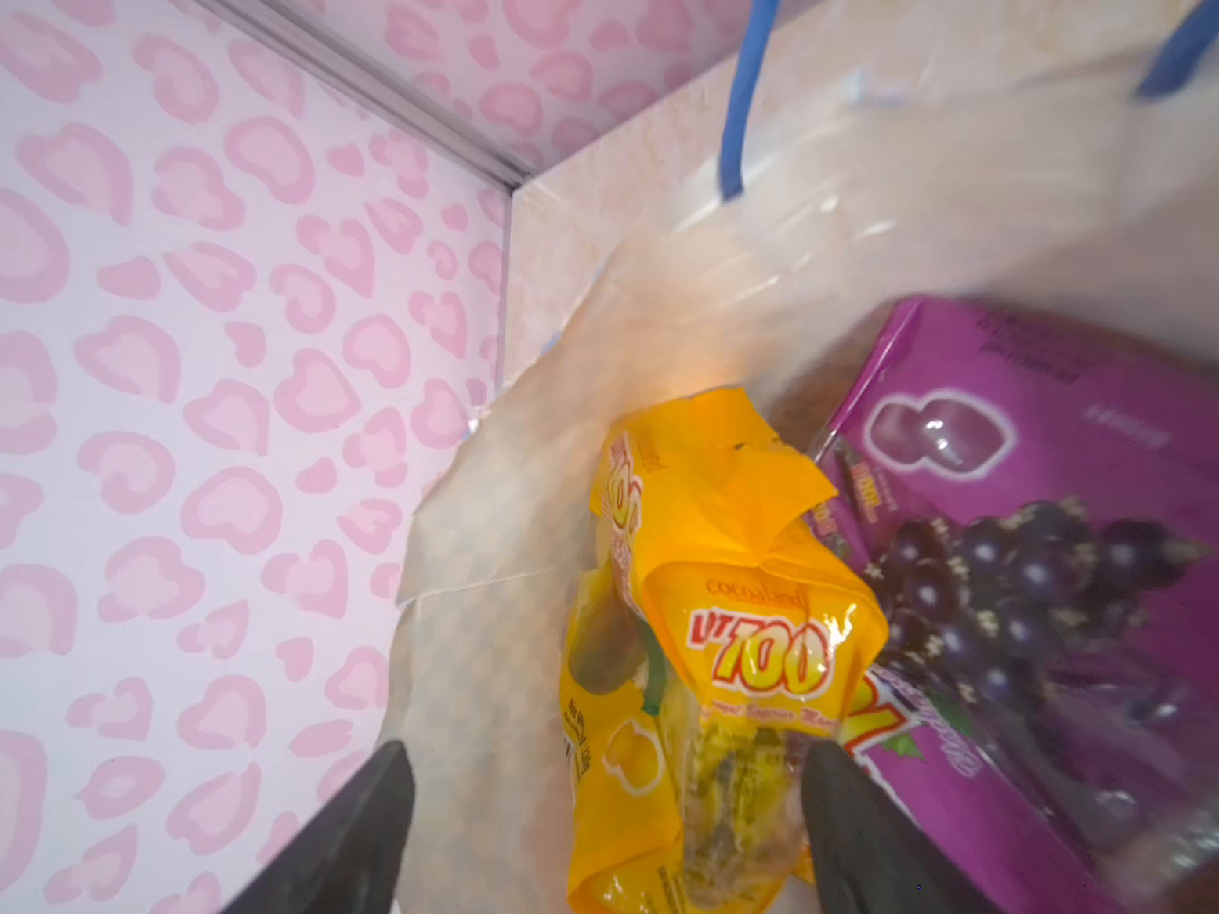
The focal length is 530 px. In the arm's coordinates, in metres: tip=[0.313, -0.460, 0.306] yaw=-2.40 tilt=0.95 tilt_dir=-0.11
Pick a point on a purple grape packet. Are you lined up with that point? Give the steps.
Purple grape packet: at (1091, 570)
Where the gripper would land if lowered straight down: (737, 717)
Error right in the image ~ 0.071 m
Error up in the image ~ 0.033 m
Image right, in the arm's axes = (cos(yaw), sin(yaw)) = (cos(-2.40), sin(-2.40)) = (-0.737, -0.675)
Image up, in the arm's axes = (-sin(yaw), cos(yaw)) = (0.675, -0.737)
Move = error right * image right + error up * image up = 0.071 * (-0.737, -0.675) + 0.033 * (0.675, -0.737) = (-0.030, -0.072) m
Goal = tip + move = (0.313, -0.460) + (-0.030, -0.072) = (0.283, -0.532) m
Length of the move = sqrt((-0.030)**2 + (-0.072)**2) = 0.078 m
Lined up (within 0.02 m)? 0.078 >= 0.02, so no
